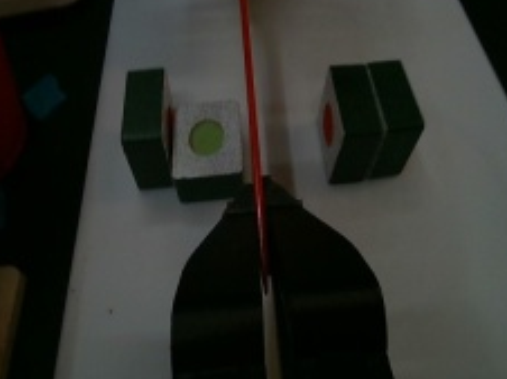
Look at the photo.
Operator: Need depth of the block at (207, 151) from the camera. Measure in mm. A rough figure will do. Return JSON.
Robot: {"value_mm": 192}
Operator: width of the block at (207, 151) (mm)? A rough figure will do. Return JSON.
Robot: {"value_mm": 37}
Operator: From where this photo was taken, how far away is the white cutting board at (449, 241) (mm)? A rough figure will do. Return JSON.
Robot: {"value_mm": 196}
